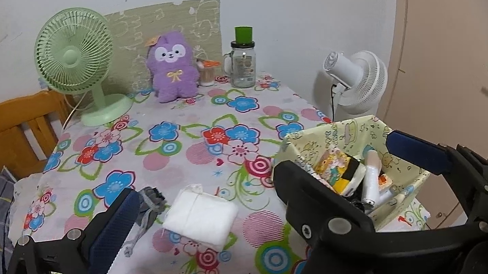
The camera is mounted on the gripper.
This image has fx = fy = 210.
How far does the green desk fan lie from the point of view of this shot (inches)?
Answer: 14.3 inches
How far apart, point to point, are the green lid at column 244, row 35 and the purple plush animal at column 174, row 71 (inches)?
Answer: 8.8 inches
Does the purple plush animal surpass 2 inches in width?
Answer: yes
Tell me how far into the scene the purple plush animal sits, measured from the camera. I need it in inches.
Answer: 22.0 inches
